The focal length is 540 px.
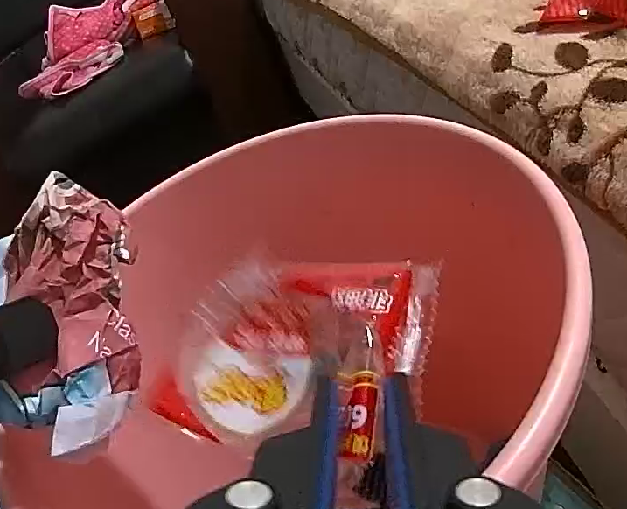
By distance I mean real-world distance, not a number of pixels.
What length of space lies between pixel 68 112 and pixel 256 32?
50.4 centimetres

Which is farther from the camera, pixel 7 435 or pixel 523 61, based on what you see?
pixel 523 61

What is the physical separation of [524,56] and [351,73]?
401 mm

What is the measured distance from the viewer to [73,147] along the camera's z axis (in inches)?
47.94

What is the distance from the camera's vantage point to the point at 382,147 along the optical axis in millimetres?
238

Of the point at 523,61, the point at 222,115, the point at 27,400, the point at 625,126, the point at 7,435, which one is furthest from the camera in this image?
the point at 222,115

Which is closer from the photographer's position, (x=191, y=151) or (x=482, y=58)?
(x=482, y=58)

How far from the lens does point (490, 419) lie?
29.1 cm

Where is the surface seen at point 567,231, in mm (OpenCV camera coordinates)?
(73, -7, 144)

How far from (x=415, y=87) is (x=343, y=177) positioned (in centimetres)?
23.0

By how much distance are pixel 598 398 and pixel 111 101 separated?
3.953ft

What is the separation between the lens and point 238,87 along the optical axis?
126.1 cm

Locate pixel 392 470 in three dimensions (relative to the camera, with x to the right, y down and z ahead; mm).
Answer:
(13, 37, 87)

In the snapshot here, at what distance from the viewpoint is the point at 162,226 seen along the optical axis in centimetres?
26.4

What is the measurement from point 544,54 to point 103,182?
1221 millimetres

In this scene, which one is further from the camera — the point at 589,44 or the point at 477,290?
the point at 589,44

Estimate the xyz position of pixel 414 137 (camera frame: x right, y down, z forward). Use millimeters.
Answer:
(43, -50, 225)

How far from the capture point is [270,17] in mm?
1170

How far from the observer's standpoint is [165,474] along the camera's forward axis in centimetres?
23.2

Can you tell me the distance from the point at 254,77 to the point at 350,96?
59.3 cm

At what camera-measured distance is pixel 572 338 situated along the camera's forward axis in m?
0.117

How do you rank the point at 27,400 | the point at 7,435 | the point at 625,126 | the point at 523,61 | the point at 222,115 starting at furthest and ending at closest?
the point at 222,115, the point at 523,61, the point at 625,126, the point at 7,435, the point at 27,400

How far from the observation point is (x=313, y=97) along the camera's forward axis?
44.49 inches
